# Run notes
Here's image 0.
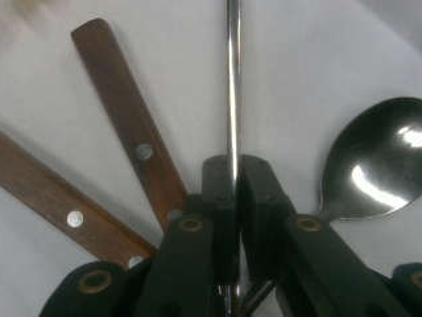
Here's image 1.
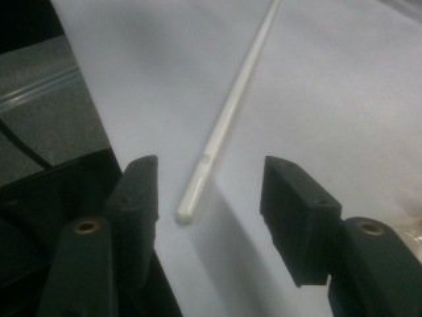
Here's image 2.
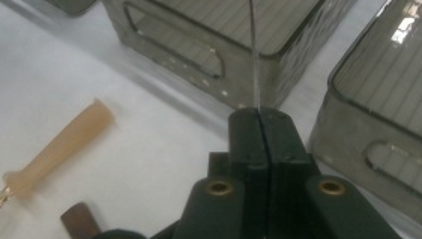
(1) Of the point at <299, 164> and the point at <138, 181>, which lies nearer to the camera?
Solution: point at <299, 164>
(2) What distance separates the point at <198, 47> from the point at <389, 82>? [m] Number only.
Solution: 0.150
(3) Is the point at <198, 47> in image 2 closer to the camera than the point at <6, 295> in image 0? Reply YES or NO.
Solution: NO.
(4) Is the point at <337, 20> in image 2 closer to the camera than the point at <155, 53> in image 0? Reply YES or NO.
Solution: NO.
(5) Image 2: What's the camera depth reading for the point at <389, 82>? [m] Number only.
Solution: 0.246
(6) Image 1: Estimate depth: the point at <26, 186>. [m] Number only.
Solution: 0.267
